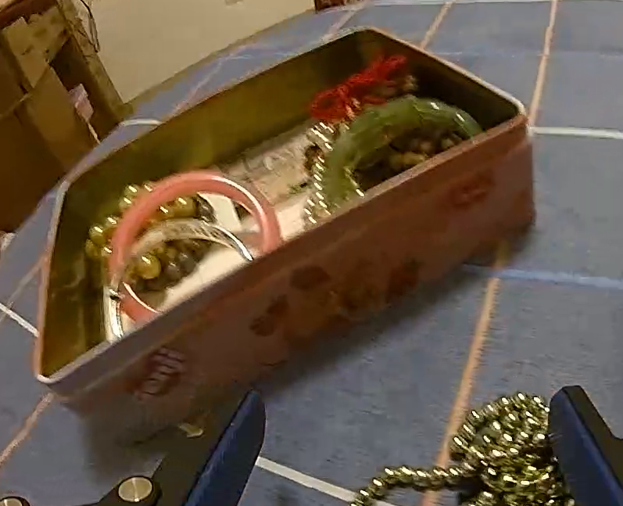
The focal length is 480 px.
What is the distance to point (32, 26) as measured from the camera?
3.836 feet

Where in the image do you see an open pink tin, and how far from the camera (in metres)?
[322, 290], 0.159 metres

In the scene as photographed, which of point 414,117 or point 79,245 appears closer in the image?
point 414,117

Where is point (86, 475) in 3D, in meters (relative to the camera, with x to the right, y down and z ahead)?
(-0.096, 0.087, 0.166)

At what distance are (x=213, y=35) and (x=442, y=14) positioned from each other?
206.5cm

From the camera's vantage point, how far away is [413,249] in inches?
6.40

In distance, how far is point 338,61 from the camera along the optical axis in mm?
267

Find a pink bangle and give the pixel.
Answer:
(197, 204)

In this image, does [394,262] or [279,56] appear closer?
[394,262]

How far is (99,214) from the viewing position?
27.1 cm

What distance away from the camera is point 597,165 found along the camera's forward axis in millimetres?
185

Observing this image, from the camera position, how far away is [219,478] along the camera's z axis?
88 millimetres

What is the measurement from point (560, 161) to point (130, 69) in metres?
2.289

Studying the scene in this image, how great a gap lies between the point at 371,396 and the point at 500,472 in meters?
0.052

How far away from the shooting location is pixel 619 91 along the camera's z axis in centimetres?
21.5

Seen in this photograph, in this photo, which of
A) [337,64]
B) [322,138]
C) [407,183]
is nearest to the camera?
[407,183]

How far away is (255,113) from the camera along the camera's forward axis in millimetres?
274

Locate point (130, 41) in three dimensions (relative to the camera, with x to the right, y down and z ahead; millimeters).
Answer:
(-889, -972, 1999)

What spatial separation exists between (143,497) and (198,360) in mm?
83

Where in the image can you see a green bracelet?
(400, 118)
